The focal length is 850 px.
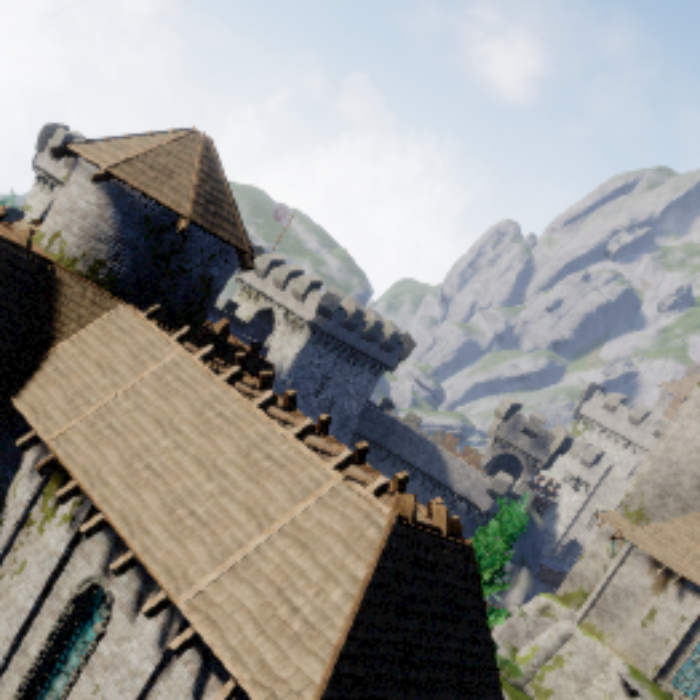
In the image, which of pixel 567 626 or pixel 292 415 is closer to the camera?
pixel 292 415

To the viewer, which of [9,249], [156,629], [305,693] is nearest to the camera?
[305,693]

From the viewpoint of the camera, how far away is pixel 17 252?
20.9 metres

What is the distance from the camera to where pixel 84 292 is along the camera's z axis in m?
21.8

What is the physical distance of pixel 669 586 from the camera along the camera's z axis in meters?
48.2

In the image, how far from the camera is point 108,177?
865 inches

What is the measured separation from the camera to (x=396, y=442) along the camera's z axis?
75.8 m

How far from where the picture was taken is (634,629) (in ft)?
159

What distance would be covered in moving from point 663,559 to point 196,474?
126 ft

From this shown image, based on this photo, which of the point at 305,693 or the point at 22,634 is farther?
the point at 22,634

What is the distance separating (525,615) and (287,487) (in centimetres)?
4117

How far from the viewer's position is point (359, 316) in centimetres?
6483

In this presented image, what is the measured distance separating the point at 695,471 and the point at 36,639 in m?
44.0

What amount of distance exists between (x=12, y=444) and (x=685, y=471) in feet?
141

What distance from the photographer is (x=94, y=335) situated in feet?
69.6

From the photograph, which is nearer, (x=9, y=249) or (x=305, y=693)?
(x=305, y=693)

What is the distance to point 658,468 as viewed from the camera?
5371 centimetres

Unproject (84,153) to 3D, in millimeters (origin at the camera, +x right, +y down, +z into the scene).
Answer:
(-7259, -5241, 22679)

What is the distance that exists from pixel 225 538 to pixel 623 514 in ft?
142

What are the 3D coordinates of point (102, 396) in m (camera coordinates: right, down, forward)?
(-5.82, 1.12, 19.29)

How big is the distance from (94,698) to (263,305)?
53.1 m

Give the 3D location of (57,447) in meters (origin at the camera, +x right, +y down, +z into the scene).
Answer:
(-6.59, 2.21, 18.34)

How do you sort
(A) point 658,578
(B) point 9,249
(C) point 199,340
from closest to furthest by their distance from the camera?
(B) point 9,249 → (C) point 199,340 → (A) point 658,578
